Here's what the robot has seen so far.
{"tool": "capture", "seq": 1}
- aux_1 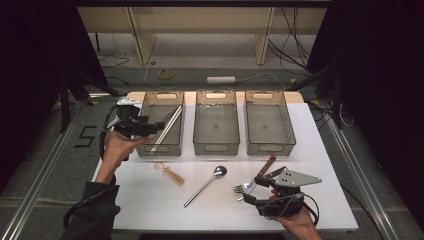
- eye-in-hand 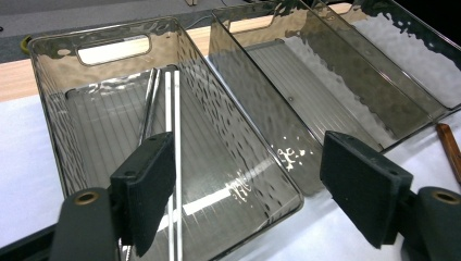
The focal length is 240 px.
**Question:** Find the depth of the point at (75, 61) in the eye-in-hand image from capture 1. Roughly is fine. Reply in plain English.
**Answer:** Looking through the camera, the point at (75, 61) in the eye-in-hand image from capture 1 is about 272 mm away.

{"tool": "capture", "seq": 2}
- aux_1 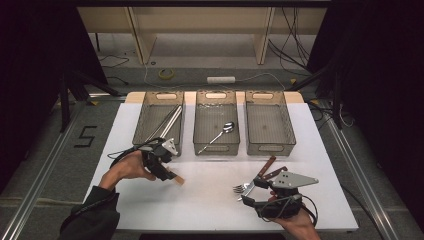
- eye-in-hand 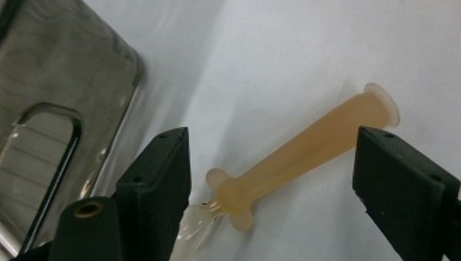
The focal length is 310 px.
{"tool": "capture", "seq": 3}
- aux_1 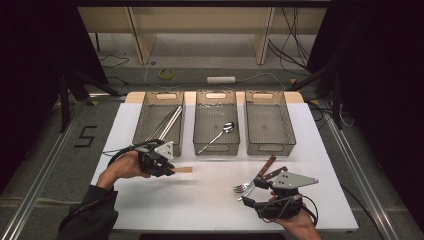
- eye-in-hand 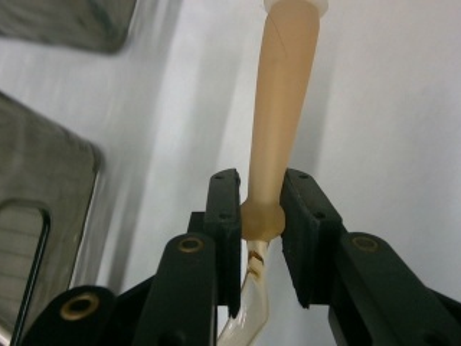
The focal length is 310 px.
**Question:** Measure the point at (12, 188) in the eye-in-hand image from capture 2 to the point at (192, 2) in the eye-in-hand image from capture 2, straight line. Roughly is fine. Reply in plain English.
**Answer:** From the point at (12, 188) in the eye-in-hand image from capture 2 to the point at (192, 2) in the eye-in-hand image from capture 2 it is 111 mm.

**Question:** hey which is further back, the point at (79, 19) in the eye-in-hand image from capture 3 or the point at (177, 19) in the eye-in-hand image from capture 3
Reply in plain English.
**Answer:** As for the point at (79, 19) in the eye-in-hand image from capture 3 and the point at (177, 19) in the eye-in-hand image from capture 3, the farther away is the point at (177, 19) in the eye-in-hand image from capture 3.

